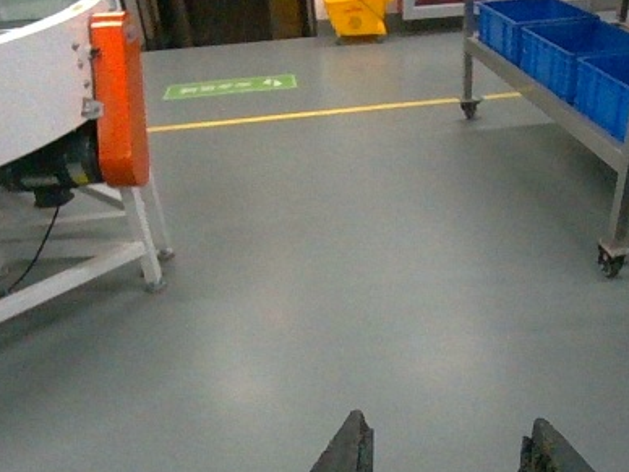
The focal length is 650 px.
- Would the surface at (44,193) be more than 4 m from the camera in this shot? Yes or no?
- No.
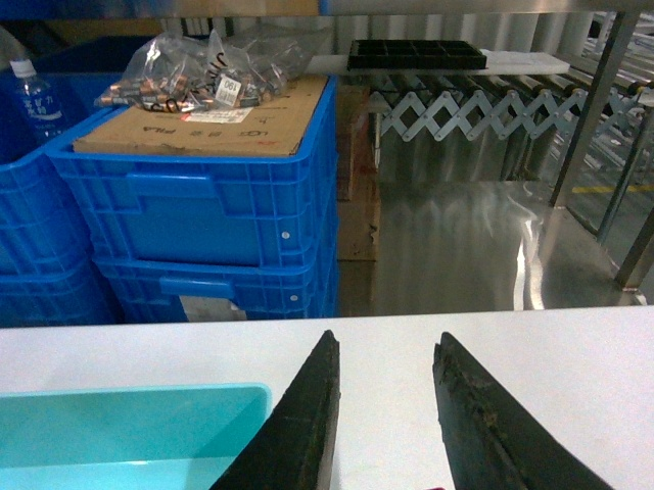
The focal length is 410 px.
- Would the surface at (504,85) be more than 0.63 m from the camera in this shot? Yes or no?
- Yes.
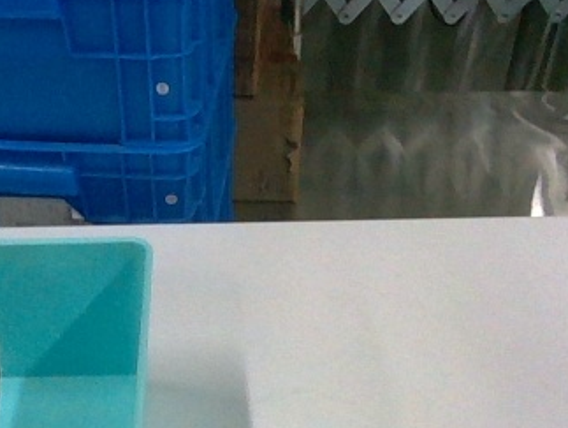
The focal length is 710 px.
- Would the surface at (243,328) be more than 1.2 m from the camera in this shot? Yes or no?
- No.
